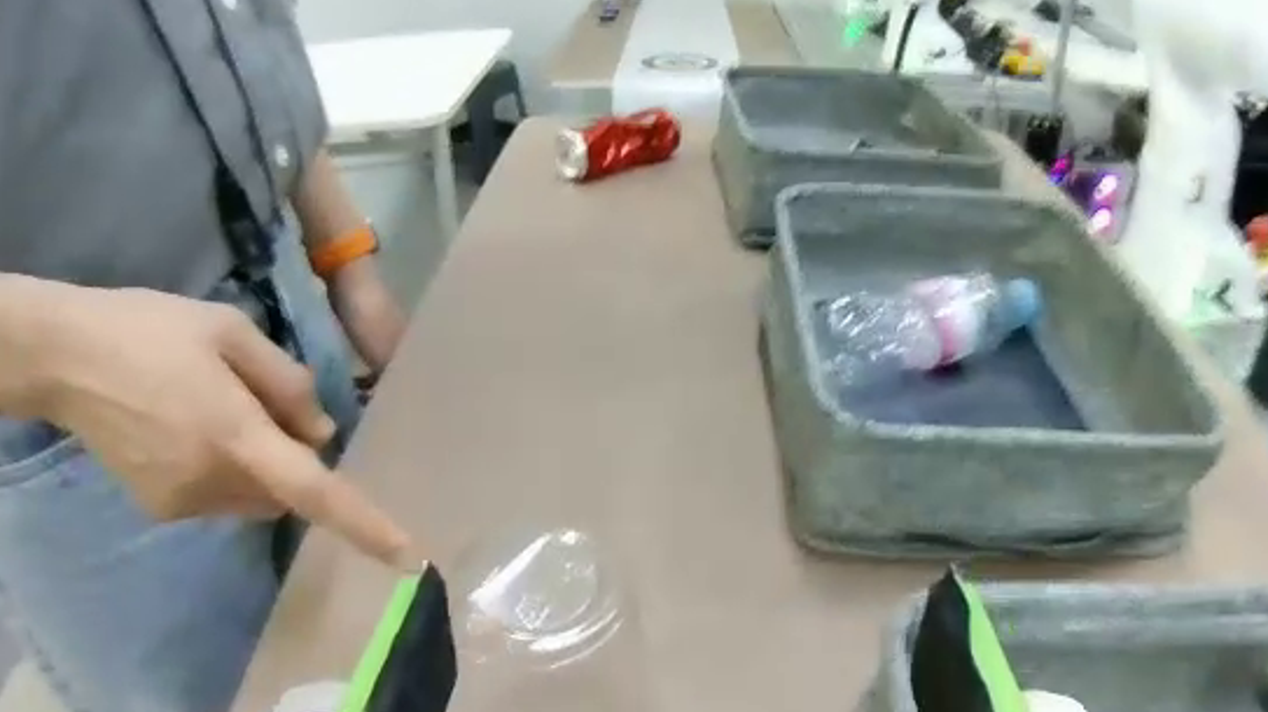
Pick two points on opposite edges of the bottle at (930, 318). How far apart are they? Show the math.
True span ≈ 5.4 cm
Edges: (923, 282), (940, 366)
Span in the image = sqrt((940 - 923)^2 + (366 - 282)^2) = 86 px
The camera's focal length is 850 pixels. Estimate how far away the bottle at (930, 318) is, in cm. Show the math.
Distance from the camera = focal length * true span / span in the image = 850 * 5.4 / 86 = 53.4 cm
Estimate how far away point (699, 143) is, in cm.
90.0
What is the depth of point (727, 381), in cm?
52.6
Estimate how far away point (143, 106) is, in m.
0.348
